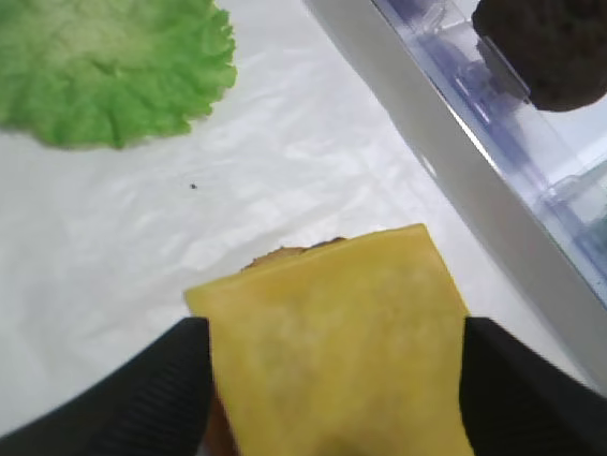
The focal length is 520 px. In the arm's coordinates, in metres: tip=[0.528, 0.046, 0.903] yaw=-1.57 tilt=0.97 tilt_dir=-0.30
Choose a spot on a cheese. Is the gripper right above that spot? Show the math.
Cheese: at (338, 338)
Where the gripper would land: (305, 378)
Offset right in the image ≈ 0.010 m
Offset up in the image ≈ 0.012 m
Image right, in the arm's axes = (cos(yaw), sin(yaw)) = (cos(-1.57), sin(-1.57)) = (0.001, -1.000)
Image up, in the arm's axes = (-sin(yaw), cos(yaw)) = (1.000, 0.001)
Move = offset right · image right + offset up · image up = 0.010 · (0.001, -1.000) + 0.012 · (1.000, 0.001) = (0.012, -0.010) m
Goal = tip + move = (0.528, 0.046) + (0.012, -0.010) = (0.540, 0.036) m
Distance to move = √(0.012² + (-0.010)²) = 0.016 m
Lined up (within 0.02 m)? 0.016 < 0.02, so yes
